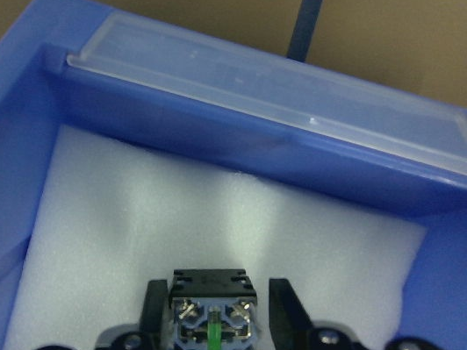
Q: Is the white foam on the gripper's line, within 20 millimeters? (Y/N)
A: N
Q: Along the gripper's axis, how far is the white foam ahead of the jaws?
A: Around 23 millimeters
